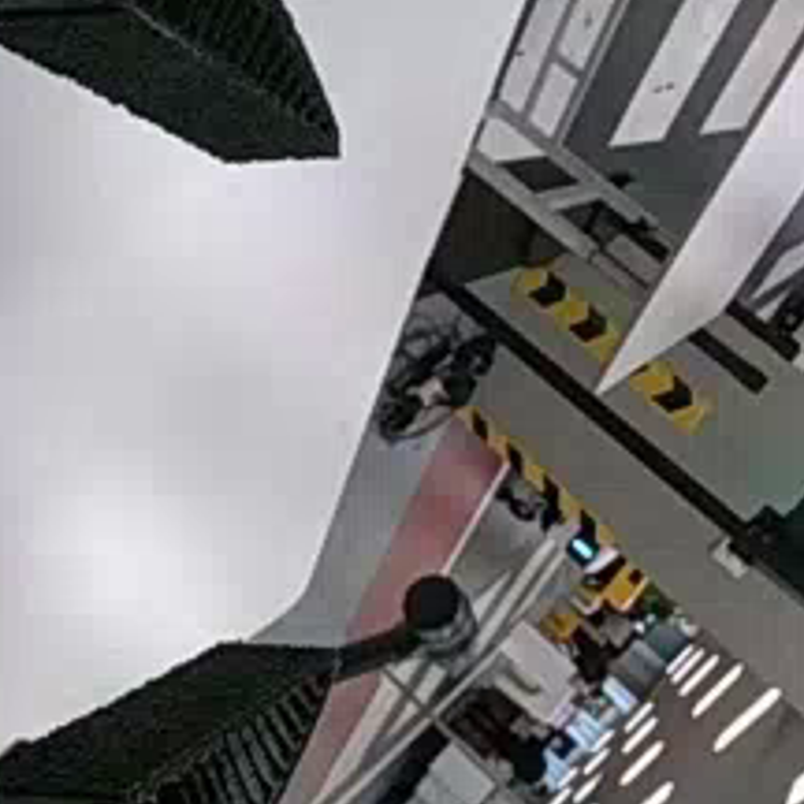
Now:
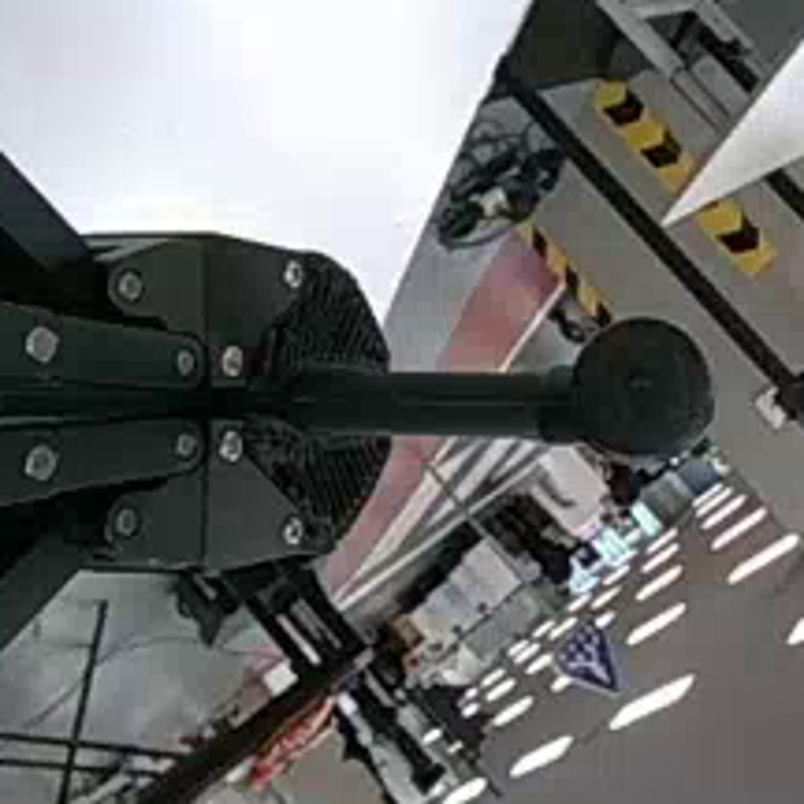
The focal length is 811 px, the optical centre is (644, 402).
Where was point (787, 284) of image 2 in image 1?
[724, 435]
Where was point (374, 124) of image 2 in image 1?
[315, 334]
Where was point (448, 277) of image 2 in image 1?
[393, 469]
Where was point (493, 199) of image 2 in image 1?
[430, 389]
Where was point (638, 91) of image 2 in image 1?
[559, 273]
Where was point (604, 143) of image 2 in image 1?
[533, 324]
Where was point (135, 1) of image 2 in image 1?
[96, 254]
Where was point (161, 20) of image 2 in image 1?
[119, 267]
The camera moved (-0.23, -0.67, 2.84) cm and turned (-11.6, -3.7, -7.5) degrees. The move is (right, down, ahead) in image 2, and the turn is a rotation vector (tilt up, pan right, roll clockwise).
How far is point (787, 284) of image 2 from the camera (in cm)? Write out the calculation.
Match in image 1: (724, 435)
Lens distortion: small
With the camera's turn undone = (724, 435) rotated by (11.6, 3.7, 7.5) degrees = (784, 284)
Shift in x = 784 − 787 = -3 px, too small to triangulate
Depth by eye ≈ 266.4 cm
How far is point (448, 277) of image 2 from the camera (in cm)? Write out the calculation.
Match in image 1: (393, 469)
Lens distortion: small
With the camera's turn undone = (393, 469) rotated by (11.6, 3.7, 7.5) degrees = (452, 275)
Shift in x = 452 − 448 = 4 px, too small to triangulate
Depth by eye ≈ 315.1 cm
